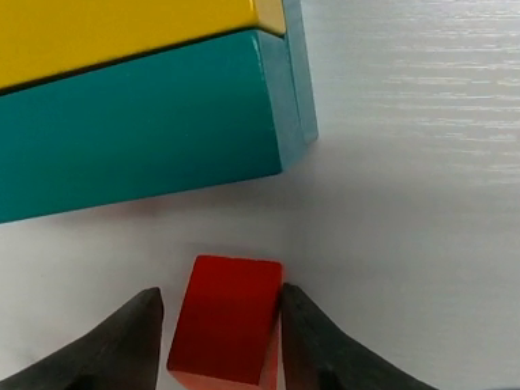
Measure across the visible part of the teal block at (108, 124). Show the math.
Actual size ≈ 2.4 cm
Opposite edges: (98, 70), (123, 199)
Size in the image = √((123 - 98)² + (199 - 70)²) = 131 px
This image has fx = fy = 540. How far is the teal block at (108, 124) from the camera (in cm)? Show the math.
Distance = focal length · actual size / size in the image = 540 · 2.4 / 131 = 9.9 cm
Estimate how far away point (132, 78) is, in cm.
9.5
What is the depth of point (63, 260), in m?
0.168
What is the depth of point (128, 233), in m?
0.160
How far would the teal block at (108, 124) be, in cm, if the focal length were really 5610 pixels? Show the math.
Distance = focal length · actual size / size in the image = 5610 · 2.4 / 131 = 102.8 cm
